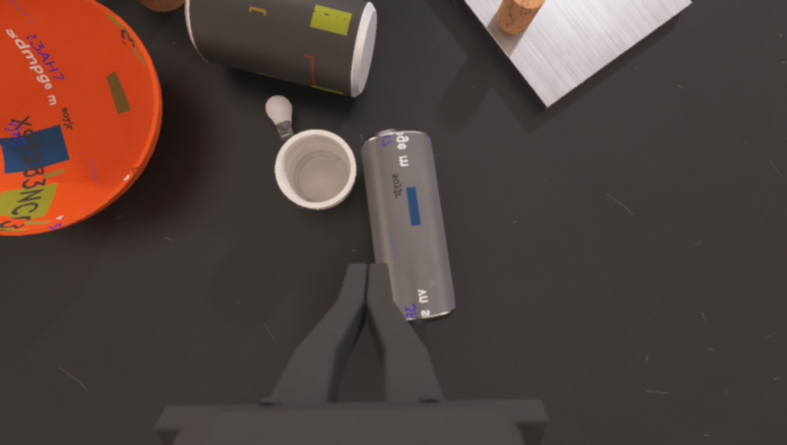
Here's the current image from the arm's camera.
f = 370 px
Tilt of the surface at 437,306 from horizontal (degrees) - 23°
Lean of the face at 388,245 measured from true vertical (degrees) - 51°
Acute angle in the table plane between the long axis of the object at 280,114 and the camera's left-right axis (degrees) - 72°
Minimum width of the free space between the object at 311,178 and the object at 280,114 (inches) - 0.7 in
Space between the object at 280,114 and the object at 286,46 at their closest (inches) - 0.5 in
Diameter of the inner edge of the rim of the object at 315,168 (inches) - 1.9 in
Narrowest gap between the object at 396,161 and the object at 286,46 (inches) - 1.5 in
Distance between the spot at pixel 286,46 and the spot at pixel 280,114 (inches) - 2.1 in
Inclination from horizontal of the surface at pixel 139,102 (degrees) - 34°
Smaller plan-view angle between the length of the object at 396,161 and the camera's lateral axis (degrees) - 82°
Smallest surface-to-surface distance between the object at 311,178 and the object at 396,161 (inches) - 0.2 in
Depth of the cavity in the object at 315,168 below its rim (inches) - 1.4 in
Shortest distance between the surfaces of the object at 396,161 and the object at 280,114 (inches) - 2.2 in
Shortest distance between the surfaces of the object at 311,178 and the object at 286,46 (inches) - 1.4 in
